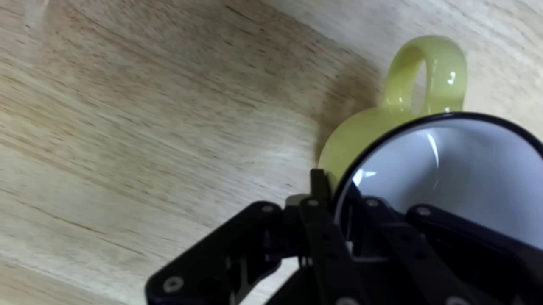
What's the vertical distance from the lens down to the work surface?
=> 210 millimetres
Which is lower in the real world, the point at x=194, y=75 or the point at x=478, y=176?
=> The point at x=194, y=75
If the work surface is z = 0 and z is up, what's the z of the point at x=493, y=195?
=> 65 millimetres
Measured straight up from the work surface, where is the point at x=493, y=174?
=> 63 millimetres
